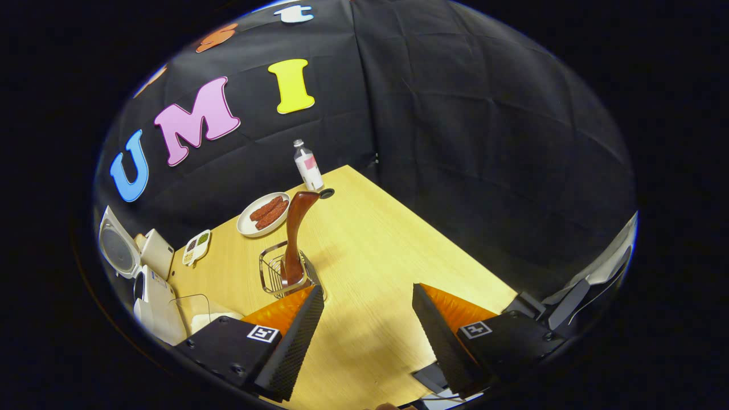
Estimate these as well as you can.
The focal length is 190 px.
the wooden spoon at (293, 232) z-depth: 9.5 inches
larger camera distance the wooden table at (387, 244) or the small bottle at (307, 165): the small bottle
the surface at (248, 128) depth value: 21.8 inches
farther object (the surface at (307, 187) | the surface at (470, 216)): the surface at (470, 216)
which farther the surface at (334, 177) or the surface at (435, 276): the surface at (334, 177)
lens-to-surface at (488, 195) distance: 23.3 inches
camera depth of the surface at (482, 217): 26.1 inches
line length the small bottle at (307, 165) to the wooden table at (387, 244): 14.5 inches
